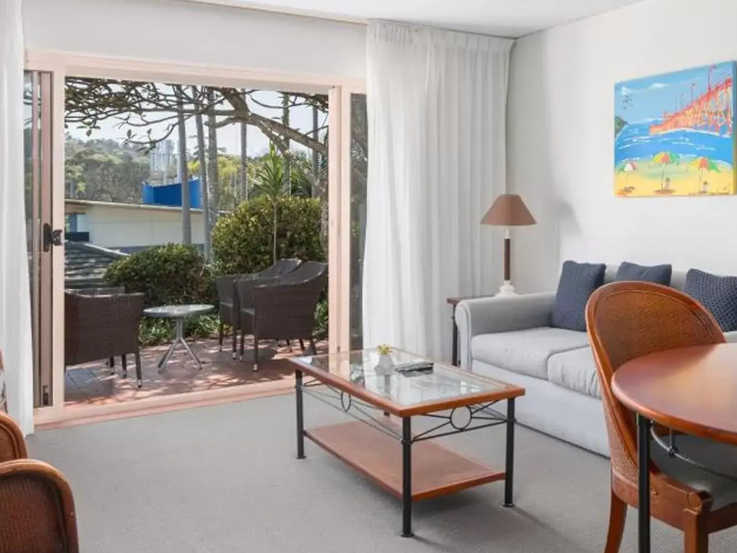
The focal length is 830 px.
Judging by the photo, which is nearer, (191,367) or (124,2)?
(124,2)

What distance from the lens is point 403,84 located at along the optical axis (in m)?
5.52

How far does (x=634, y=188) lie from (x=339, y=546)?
9.30ft

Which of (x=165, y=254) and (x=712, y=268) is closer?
(x=712, y=268)

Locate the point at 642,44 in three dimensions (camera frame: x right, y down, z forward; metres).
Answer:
(1.63, -1.38, 4.67)

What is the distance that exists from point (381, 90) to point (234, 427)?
233 cm

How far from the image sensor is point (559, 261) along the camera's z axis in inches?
216

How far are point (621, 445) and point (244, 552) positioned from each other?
1.41 metres

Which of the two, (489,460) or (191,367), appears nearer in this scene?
(489,460)

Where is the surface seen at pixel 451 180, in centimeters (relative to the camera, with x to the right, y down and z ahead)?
(59, -67, 571)

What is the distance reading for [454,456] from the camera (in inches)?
140

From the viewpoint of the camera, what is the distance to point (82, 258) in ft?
21.2

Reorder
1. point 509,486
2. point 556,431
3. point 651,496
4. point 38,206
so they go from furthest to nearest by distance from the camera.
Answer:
point 38,206, point 556,431, point 509,486, point 651,496

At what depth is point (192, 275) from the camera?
269 inches

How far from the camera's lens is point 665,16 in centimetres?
450

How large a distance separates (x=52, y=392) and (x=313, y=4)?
2.67 m

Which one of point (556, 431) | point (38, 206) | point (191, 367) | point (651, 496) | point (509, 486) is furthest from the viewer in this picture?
point (191, 367)

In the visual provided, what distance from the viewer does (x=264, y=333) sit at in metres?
5.69

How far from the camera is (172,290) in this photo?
22.4 ft

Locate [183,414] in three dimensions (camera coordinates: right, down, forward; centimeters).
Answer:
(-101, 77, 493)

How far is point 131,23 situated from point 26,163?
98 cm

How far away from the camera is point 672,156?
4.46 m

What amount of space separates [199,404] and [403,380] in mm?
1890
